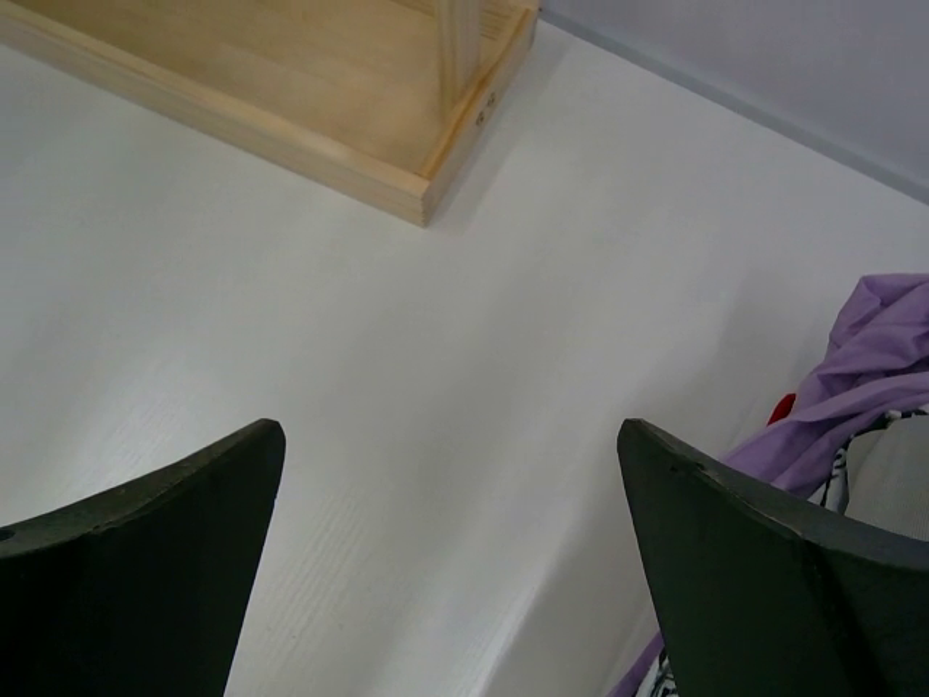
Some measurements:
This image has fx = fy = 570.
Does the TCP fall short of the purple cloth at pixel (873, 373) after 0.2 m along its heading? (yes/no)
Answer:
no
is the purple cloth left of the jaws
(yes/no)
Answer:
no
